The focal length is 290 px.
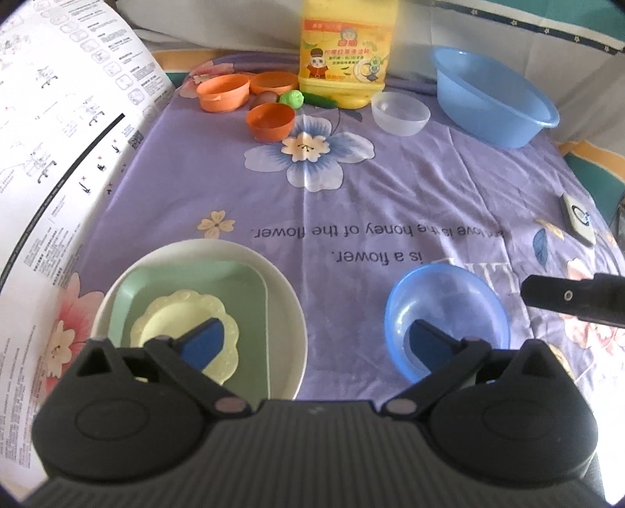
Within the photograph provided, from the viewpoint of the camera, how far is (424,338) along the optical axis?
122mm

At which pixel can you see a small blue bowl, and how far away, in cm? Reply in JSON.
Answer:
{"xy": [447, 312], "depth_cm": 23.8}

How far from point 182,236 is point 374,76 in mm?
390

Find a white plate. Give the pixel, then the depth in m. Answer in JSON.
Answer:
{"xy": [289, 296], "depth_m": 0.221}

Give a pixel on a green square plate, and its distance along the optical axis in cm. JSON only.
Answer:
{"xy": [242, 281], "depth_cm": 23.3}

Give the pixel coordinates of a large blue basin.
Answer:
(492, 93)

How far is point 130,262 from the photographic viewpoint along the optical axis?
25.9cm

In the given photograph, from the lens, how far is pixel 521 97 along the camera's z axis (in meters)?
0.439

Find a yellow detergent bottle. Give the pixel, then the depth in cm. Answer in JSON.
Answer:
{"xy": [344, 54], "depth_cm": 38.3}

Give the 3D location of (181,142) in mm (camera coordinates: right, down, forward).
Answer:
(-196, -159, 374)

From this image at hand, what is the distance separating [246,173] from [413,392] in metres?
0.320

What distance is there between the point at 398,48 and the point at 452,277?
0.507 metres

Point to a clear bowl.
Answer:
(400, 113)

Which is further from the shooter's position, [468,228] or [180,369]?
[468,228]

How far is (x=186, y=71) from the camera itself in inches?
20.57

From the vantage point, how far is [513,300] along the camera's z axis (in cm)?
24.8

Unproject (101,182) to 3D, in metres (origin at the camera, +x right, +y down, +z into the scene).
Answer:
(-0.318, -0.103, 0.338)

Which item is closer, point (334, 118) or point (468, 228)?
point (468, 228)

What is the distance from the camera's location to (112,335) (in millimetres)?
198

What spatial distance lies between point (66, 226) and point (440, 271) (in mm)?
434

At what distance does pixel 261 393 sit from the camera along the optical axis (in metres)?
0.180

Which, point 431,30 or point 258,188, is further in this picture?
point 431,30

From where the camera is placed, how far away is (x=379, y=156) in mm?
368
